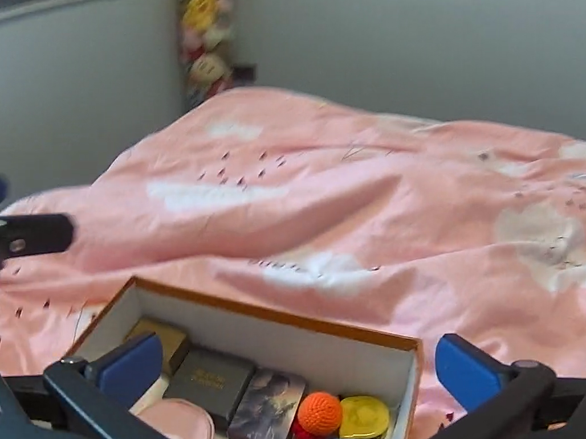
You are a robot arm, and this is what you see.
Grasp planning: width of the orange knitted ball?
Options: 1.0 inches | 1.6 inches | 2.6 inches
1.6 inches
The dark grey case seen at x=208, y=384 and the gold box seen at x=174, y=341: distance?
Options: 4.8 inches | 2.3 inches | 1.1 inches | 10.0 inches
2.3 inches
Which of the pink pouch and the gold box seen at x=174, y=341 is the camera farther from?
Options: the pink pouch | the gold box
the gold box
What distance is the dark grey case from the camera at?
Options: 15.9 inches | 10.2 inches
15.9 inches
